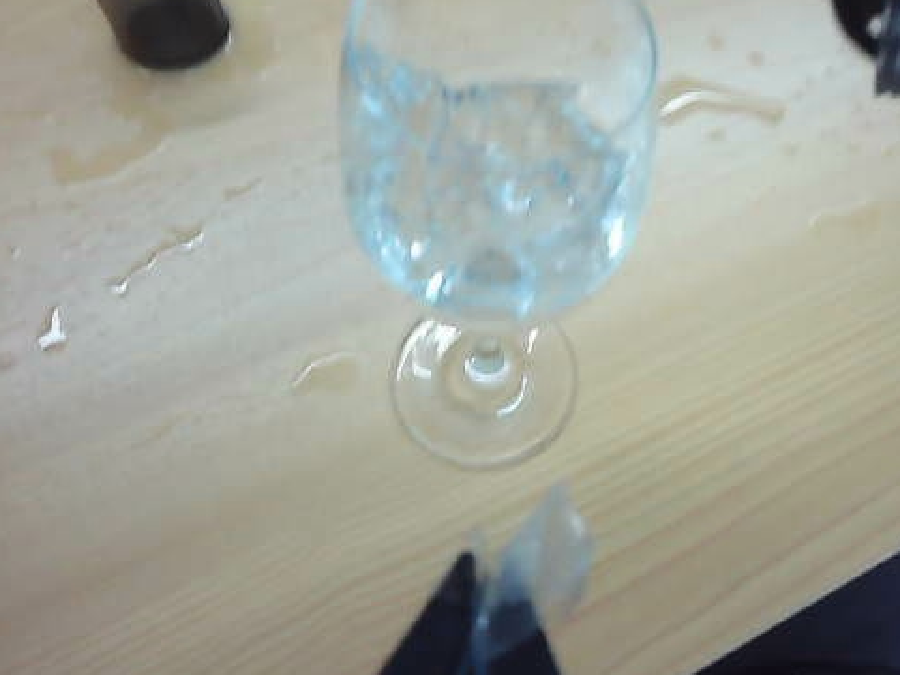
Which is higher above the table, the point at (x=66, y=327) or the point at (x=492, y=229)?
point at (x=492, y=229)
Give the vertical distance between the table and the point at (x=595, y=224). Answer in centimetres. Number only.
16.7
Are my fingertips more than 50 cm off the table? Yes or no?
no
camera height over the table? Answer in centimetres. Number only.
32.9
